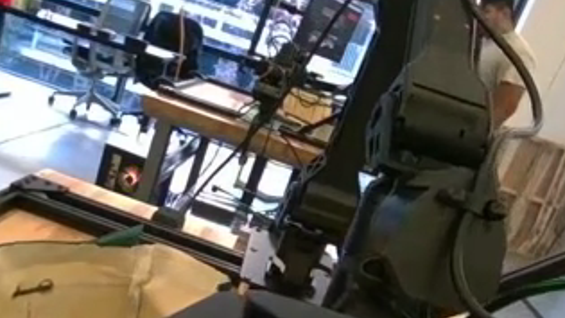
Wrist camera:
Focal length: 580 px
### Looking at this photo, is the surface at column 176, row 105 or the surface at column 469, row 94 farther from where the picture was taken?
the surface at column 176, row 105

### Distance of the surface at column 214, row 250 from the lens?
77 centimeters

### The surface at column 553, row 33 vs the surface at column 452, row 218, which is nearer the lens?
the surface at column 452, row 218

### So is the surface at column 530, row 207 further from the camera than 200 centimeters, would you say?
yes

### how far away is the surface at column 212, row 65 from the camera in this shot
464 centimeters

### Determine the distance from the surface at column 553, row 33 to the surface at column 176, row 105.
346 centimeters

